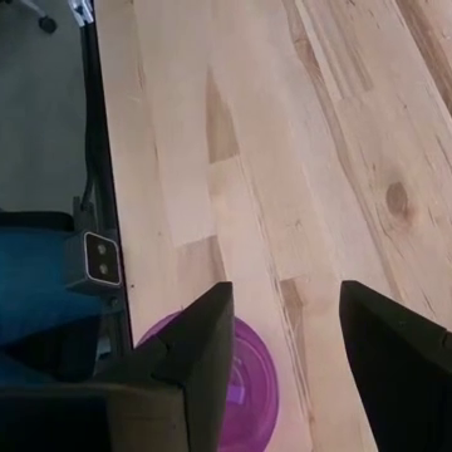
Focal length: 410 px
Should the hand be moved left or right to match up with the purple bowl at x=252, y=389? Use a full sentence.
The purple bowl at x=252, y=389 is positioned to the gripper's left.

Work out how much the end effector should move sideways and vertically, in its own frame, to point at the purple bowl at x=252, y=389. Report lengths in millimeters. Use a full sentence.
To center the purple bowl at x=252, y=389 on the tool axis, the gripper moves 13 mm to the left and 175 mm down.

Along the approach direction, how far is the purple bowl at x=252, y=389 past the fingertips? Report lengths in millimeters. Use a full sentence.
Projected onto the approach axis, the distance from the fingertips to the purple bowl at x=252, y=389 comes to 159 mm.

